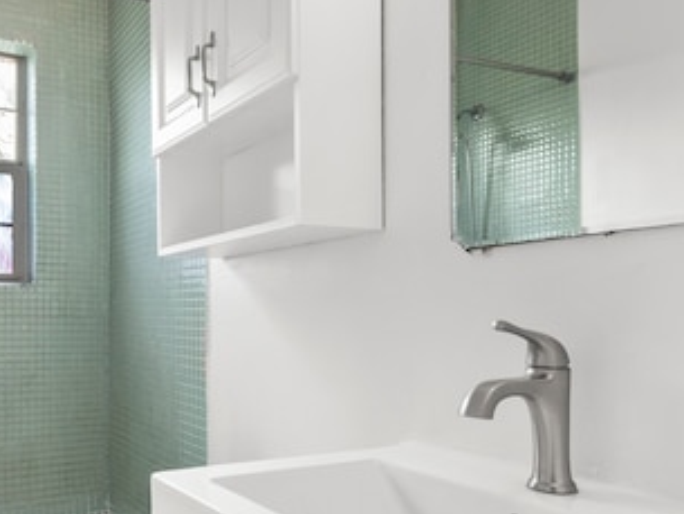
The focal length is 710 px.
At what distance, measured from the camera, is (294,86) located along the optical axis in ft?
4.15

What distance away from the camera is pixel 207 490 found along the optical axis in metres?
0.91

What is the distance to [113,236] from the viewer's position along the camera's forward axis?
8.30ft

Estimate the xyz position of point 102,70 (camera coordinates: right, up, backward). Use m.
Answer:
(-0.91, 0.71, -2.55)

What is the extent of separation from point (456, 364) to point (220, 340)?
32.5 inches

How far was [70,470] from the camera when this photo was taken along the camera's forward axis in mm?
2425

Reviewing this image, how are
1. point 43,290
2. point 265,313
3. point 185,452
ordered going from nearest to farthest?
1. point 265,313
2. point 185,452
3. point 43,290

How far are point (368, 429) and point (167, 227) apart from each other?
0.75 metres

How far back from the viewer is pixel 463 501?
103 centimetres

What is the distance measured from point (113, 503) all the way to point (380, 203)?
1760 millimetres

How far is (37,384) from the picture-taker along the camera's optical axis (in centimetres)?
236

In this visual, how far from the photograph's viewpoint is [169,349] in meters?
2.13

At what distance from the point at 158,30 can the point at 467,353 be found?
3.72 ft

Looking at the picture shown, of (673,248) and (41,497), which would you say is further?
(41,497)

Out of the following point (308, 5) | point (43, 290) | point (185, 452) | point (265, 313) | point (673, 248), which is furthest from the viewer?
point (43, 290)

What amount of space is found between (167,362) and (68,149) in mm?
919

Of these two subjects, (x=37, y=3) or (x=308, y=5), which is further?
(x=37, y=3)

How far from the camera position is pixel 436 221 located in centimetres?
125

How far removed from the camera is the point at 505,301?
1134 mm

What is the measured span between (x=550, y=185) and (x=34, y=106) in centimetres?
197

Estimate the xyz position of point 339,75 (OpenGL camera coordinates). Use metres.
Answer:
(-0.01, 0.33, -1.31)

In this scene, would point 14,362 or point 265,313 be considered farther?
point 14,362

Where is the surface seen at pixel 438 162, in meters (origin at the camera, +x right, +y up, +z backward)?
(0.15, 0.16, -1.26)
